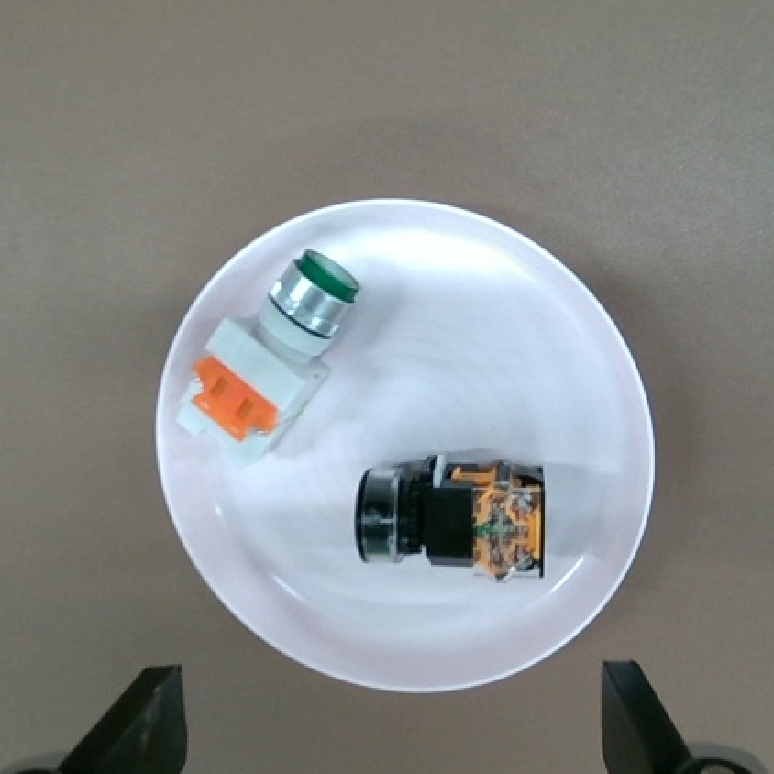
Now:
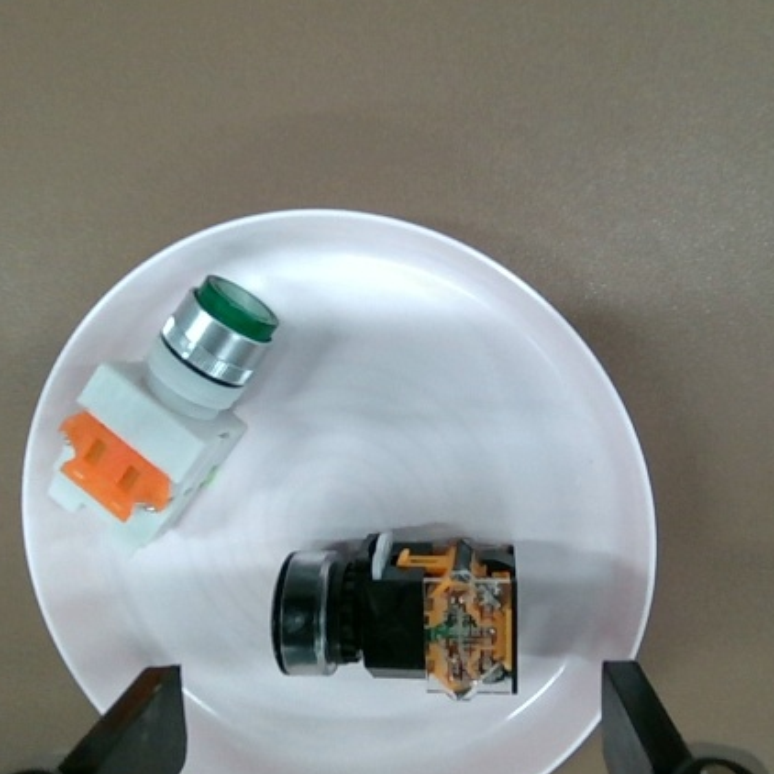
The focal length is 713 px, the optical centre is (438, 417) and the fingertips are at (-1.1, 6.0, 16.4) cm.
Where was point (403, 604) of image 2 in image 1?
[457, 506]
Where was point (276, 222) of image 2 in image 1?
[359, 209]
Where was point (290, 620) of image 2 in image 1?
[370, 519]
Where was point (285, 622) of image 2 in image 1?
[365, 520]
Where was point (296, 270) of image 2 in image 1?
[374, 245]
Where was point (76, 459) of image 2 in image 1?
[203, 393]
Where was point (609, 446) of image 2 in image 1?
[621, 391]
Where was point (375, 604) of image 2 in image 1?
[435, 506]
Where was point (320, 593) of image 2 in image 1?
[392, 499]
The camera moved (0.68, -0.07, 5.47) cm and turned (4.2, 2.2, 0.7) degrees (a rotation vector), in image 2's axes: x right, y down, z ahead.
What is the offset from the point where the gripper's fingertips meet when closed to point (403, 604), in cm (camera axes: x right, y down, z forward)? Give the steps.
Same point in image 1: (457, 506)
Lens distortion: small
With the camera's turn undone = (457, 506) rotated by (-4.2, -2.2, -0.7) degrees = (431, 560)
Disparity in y = 560 - 604 = -44 px
Pixels from centre = 560 - 417 = 143 px
Depth = (focal length × move down - pixels from centre × move ahead) / disparity = (713 × (-0.07) - 143 × 5.47) / (-44) = (-49.91 - 782.21) / (-44) = -832.12 / (-44) = 18.9 cm
Right of the camera = (x - centre x) × depth / focal length = (403 - 438) × 18.9 / 713 = -0.9 cm
Down from the camera = (y - centre y) × depth / focal length = (604 - 417) × 18.9 / 713 = 5.0 cm
Offset = (right, down, depth) - fingertips = (-0.9, 5.0, 18.9) - (-1.1, 6.0, 16.4) = (0.2, -1.0, 2.5) cm
If I closed now, would that point be between the fingertips? no
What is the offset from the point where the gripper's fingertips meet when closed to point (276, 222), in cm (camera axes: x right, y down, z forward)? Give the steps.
Same point in image 1: (359, 209)
Lens distortion: small
With the camera's turn undone = (359, 209) rotated by (-4.2, -2.2, -0.7) degrees = (331, 265)
Disparity in x = 331 - 276 = 55 px
Pixels from centre = 331 - 438 = -107 px
Depth = (focal length × move right - pixels from centre × move ahead) / disparity = (713 × 0.68 - (-107) × 5.47) / 55 = (484.84 - (-585.29)) / 55 = 1070.13 / 55 = 19.5 cm
Right of the camera = (x - centre x) × depth / focal length = (276 - 438) × 19.5 / 713 = -4.4 cm
Down from the camera = (y - centre y) × depth / focal length = (222 - 417) × 19.5 / 713 = -5.3 cm
Offset = (right, down, depth) - fingertips = (-4.4, -5.3, 19.5) - (-1.1, 6.0, 16.4) = (-3.3, -11.3, 3.1) cm
If I closed now, would that point be between the fingertips? no
